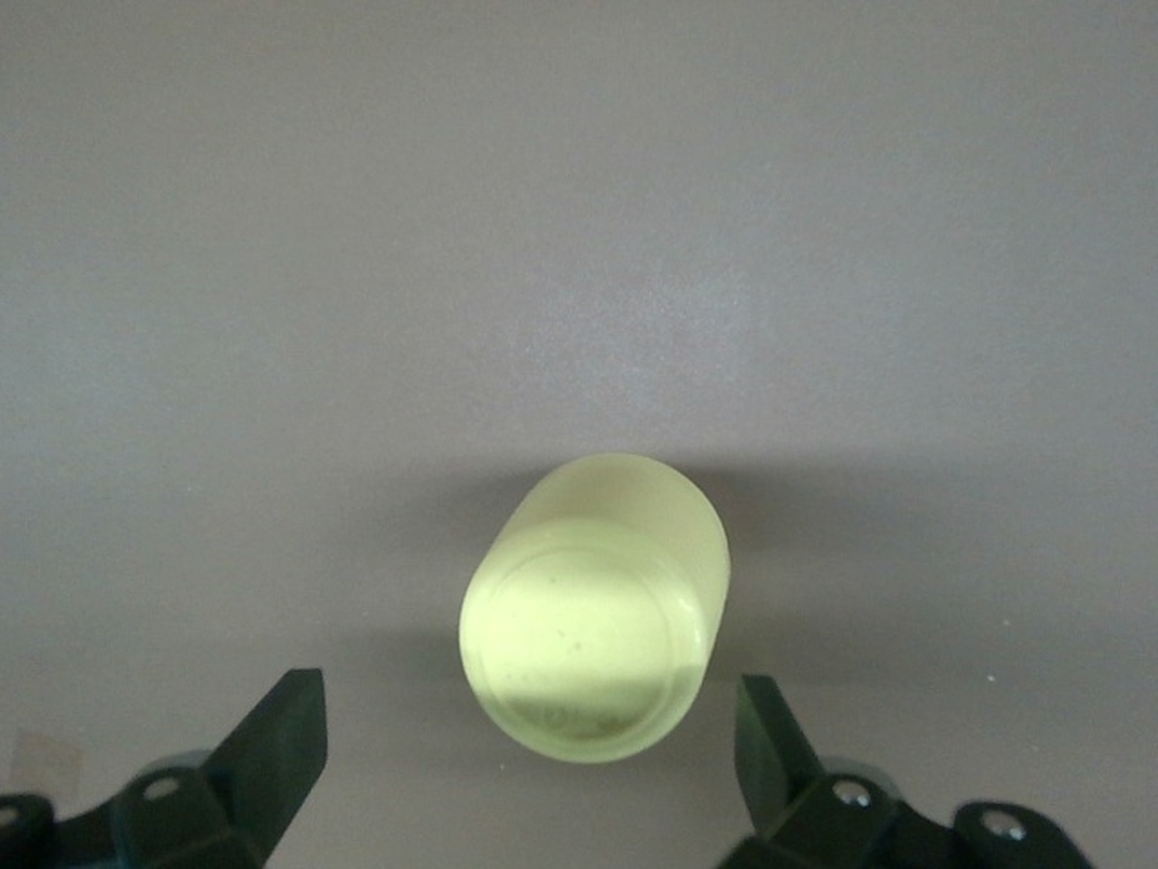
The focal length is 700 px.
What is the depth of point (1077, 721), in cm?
21.6
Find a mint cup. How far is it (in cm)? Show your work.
Location: (592, 605)
Edge pixels: (489, 552), (706, 661)
Size in the image = sqrt((706 - 489)^2 + (661 - 552)^2) = 243 px
Actual size ≈ 5.4 cm
Depth = focal length * actual size / size in the image = 700 * 5.4 / 243 = 15.6 cm
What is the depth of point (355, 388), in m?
0.247
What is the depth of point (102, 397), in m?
0.262
